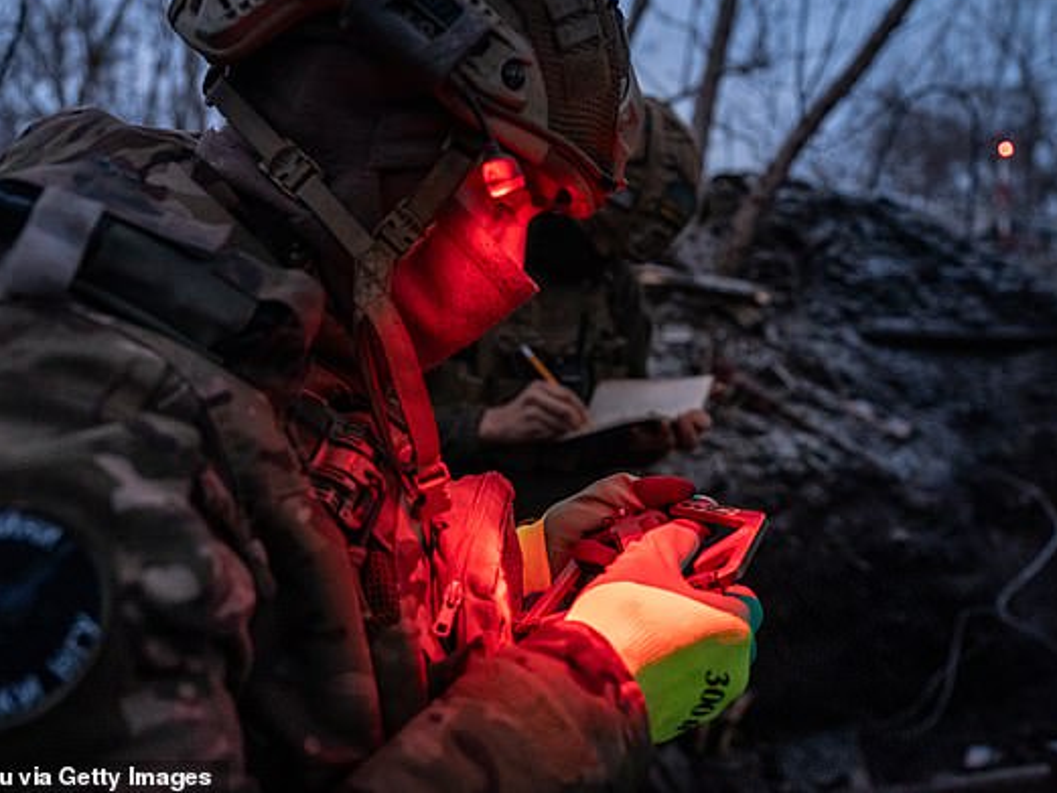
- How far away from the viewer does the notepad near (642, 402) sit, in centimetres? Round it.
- 133cm
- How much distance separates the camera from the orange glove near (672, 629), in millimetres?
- 670mm
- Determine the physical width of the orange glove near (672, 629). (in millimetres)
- 116mm
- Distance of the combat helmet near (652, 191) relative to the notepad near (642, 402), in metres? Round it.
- 0.29m
